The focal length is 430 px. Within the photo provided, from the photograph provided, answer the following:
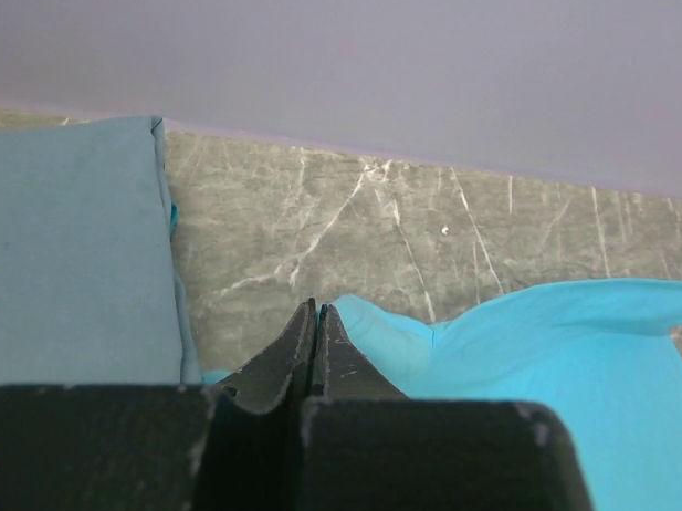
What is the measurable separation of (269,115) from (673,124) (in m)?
0.482

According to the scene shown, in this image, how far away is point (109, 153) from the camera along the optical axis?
299mm

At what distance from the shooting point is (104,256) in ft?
0.862

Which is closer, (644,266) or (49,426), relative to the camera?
(49,426)

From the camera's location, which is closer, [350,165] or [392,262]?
[392,262]

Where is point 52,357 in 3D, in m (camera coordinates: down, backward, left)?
(0.054, -0.223, 0.152)

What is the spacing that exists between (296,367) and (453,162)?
0.498 meters

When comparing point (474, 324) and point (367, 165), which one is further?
point (367, 165)

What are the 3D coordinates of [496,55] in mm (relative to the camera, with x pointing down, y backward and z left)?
(-186, -404, -145)

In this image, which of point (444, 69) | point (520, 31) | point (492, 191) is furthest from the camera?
point (492, 191)

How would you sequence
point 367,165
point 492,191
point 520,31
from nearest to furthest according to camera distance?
1. point 520,31
2. point 367,165
3. point 492,191

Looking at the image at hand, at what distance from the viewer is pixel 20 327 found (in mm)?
228

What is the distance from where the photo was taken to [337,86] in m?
0.417

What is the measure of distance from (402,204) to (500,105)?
0.477ft

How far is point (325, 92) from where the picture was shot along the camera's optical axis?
421mm

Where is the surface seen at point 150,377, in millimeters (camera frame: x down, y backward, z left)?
(68, -239, 106)

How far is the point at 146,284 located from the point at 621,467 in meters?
0.481

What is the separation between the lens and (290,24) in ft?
1.160

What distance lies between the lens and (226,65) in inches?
15.03

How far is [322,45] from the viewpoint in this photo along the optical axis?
37.5 cm

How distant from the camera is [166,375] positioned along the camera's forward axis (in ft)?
0.797

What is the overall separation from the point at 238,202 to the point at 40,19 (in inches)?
8.05

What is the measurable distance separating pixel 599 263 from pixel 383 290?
1.052ft
